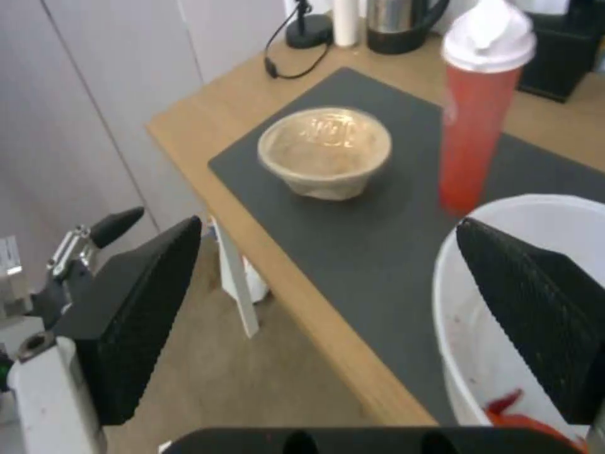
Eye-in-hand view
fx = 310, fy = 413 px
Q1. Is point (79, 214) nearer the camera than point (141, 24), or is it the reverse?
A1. Point (141, 24)

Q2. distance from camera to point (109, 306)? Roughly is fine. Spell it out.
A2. Eighty millimetres

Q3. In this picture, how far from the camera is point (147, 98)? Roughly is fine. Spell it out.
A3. One thousand two hundred thirty-four millimetres

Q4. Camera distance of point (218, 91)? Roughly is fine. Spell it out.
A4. Eight hundred two millimetres

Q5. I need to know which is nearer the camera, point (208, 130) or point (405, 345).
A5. Point (405, 345)

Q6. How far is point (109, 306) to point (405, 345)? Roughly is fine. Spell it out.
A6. Three hundred twenty-seven millimetres

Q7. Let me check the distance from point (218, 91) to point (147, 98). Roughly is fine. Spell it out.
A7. Six hundred nine millimetres

